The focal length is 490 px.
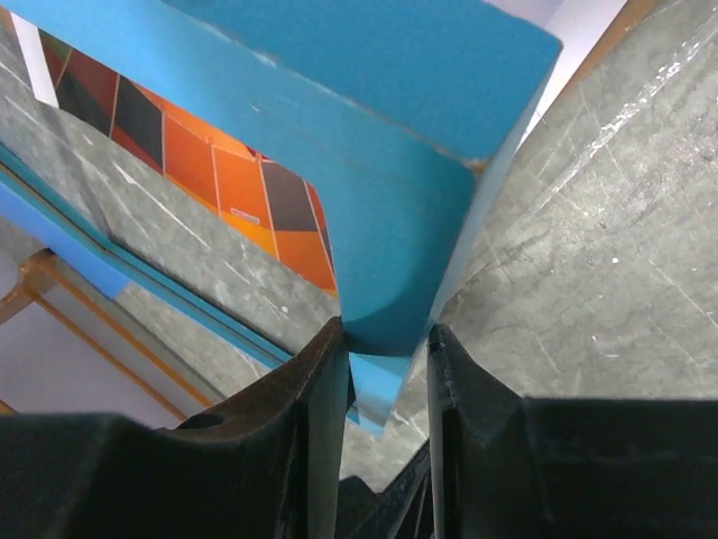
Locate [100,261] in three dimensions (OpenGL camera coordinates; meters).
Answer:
(-0.271, 0.009, -0.543)

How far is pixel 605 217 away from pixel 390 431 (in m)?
0.33

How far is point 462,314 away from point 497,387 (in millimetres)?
211

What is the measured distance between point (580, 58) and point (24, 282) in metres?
0.71

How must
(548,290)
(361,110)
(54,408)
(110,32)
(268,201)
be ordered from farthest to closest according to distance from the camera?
1. (54,408)
2. (268,201)
3. (548,290)
4. (110,32)
5. (361,110)

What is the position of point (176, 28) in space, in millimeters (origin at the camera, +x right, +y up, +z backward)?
(-27, 36, -75)

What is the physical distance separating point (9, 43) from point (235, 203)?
20.1 centimetres

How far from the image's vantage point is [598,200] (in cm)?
19.5

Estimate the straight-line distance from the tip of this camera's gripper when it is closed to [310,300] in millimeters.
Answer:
238

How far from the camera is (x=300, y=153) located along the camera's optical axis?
0.266 ft

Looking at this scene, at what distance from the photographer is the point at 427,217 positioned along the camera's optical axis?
76mm

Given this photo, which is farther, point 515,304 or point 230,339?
point 230,339

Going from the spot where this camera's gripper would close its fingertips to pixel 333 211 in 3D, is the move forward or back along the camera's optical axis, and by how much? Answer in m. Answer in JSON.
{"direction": "back", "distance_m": 0.059}

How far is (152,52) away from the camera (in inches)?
3.28

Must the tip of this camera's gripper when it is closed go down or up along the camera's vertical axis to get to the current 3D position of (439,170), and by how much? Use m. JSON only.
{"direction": "up", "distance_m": 0.032}

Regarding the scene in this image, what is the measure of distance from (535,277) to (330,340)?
158mm

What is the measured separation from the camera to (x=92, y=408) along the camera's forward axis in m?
0.78

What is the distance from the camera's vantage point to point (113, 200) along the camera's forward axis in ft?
1.48

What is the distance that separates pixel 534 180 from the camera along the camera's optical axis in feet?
0.68

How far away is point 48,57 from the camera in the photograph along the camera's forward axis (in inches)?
13.18

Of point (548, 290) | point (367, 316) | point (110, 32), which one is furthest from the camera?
point (548, 290)

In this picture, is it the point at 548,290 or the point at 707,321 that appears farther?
the point at 548,290

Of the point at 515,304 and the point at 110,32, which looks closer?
the point at 110,32

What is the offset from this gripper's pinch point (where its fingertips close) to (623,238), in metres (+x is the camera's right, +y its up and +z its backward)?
(0.104, 0.031, -0.052)

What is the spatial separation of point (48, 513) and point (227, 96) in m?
0.07

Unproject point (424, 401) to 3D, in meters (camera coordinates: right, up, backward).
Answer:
(0.054, -0.107, -0.393)

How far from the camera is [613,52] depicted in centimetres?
15.7
